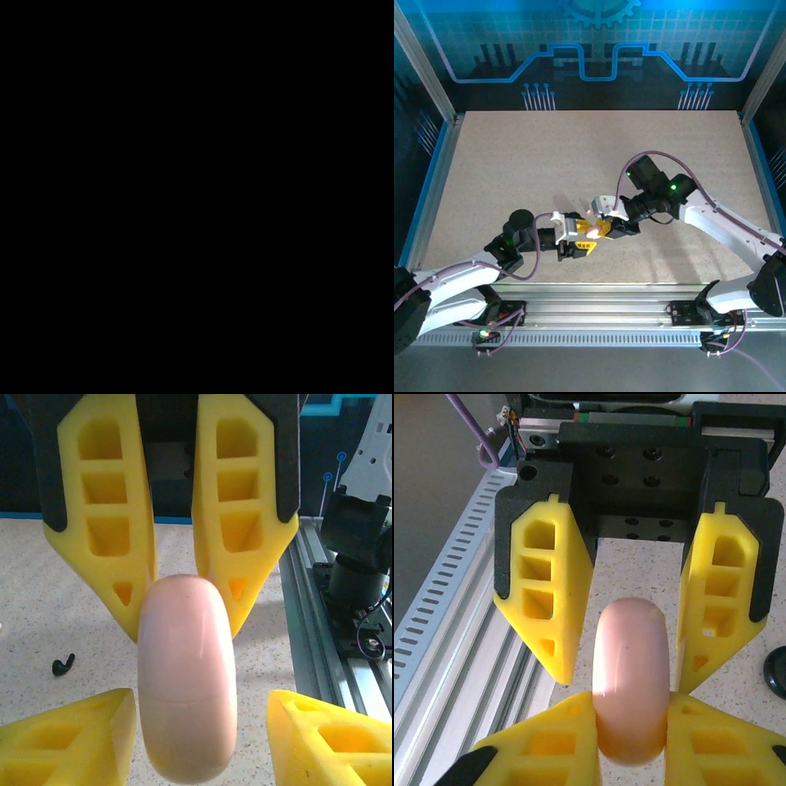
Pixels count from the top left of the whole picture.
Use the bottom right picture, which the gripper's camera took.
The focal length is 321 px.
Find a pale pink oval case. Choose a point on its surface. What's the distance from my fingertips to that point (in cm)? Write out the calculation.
Where the fingertips would meet: at (632, 711), depth ≈ 9.3 cm
Pale pink oval case: at (627, 660), depth ≈ 8.0 cm
Forward = object depth - fingertip depth = 8.0 - 9.3 = -1.3 cm
Right of the fingertips ≈ -0.1 cm
Down from the fingertips ≈ -1.8 cm
Total distance = sqrt(forward^2 + right^2 + down^2) = sqrt((-1.3)^2 + (-0.1)^2 + (-1.8)^2) = 2.2 cm
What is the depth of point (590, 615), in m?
0.320
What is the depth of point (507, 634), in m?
0.314
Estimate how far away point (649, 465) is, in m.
0.113
